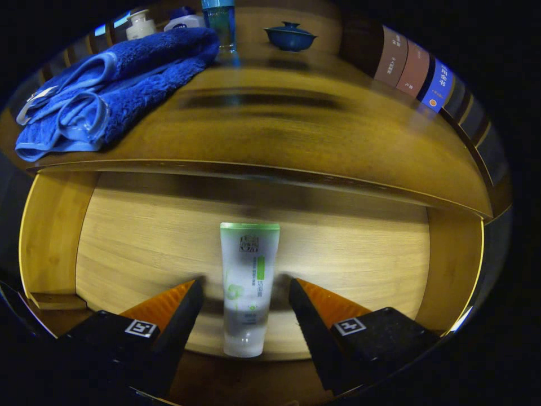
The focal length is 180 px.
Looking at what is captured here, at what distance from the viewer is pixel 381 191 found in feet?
0.225

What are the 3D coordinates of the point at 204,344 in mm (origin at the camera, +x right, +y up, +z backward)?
(-58, -159, -120)

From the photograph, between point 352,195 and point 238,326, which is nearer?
point 238,326

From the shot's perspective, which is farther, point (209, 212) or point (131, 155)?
point (209, 212)

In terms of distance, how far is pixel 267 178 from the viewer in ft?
0.226

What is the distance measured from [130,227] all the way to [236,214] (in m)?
0.122

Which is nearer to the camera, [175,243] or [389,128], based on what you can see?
[389,128]

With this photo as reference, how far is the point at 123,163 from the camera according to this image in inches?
2.45

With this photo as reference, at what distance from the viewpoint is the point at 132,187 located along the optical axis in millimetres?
176

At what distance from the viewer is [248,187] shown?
18.6 cm

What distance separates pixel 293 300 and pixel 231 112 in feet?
0.501

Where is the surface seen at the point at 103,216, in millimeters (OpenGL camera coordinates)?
(-203, -17, -156)

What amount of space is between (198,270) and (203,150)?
0.135 meters

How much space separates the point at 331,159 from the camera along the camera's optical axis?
0.068m

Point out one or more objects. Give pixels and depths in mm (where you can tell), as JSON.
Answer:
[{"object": "translucent tube", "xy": [248, 282]}, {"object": "wooden drawer", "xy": [51, 237]}, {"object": "clear bottle", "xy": [220, 22]}, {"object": "blue lidded bowl", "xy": [290, 36]}, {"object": "countertop", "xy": [310, 141], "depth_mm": 71}, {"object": "folded blue towel", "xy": [118, 90]}]

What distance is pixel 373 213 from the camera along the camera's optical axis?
0.606 ft

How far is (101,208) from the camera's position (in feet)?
0.525

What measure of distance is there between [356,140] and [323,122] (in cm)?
1.8
